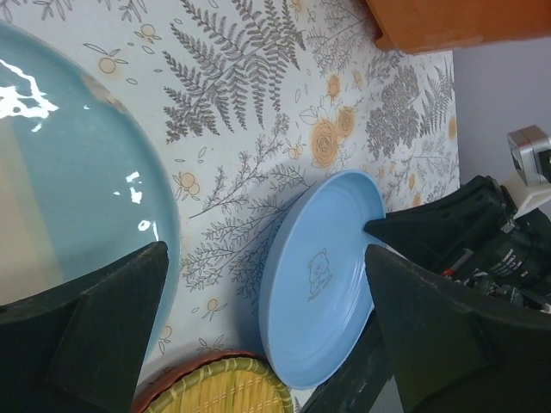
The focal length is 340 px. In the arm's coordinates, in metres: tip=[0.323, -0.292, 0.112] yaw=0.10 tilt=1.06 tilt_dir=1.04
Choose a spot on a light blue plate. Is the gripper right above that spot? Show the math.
Light blue plate: at (87, 198)
Where the gripper would land: (182, 233)
Error right in the picture ≈ -0.049 m
Error up in the picture ≈ 0.022 m
Picture right, in the arm's axes = (cos(yaw), sin(yaw)) = (cos(0.10), sin(0.10)) = (0.995, 0.100)
Picture up, in the arm's axes = (-sin(yaw), cos(yaw)) = (-0.100, 0.995)
Move = error right · picture right + error up · picture up = -0.049 · (0.995, 0.100) + 0.022 · (-0.100, 0.995) = (-0.051, 0.017) m
New position = tip + move = (0.323, -0.292) + (-0.051, 0.017) = (0.272, -0.275) m
Distance to move = √((-0.051)² + 0.017²) = 0.054 m
Lined up (within 0.02 m)? 0.054 ≥ 0.02, so no
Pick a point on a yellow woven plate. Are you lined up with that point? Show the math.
Yellow woven plate: at (242, 385)
Where the gripper would land: (182, 233)
Error right in the picture ≈ 0.057 m
Error up in the picture ≈ -0.125 m
Picture right, in the arm's axes = (cos(yaw), sin(yaw)) = (cos(0.10), sin(0.10)) = (0.995, 0.100)
Picture up, in the arm's axes = (-sin(yaw), cos(yaw)) = (-0.100, 0.995)
Move = error right · picture right + error up · picture up = 0.057 · (0.995, 0.100) + (-0.125) · (-0.100, 0.995) = (0.069, -0.119) m
New position = tip + move = (0.323, -0.292) + (0.069, -0.119) = (0.392, -0.411) m
Distance to move = √(0.069² + (-0.119)²) = 0.138 m
Lined up (within 0.02 m)? 0.138 ≥ 0.02, so no
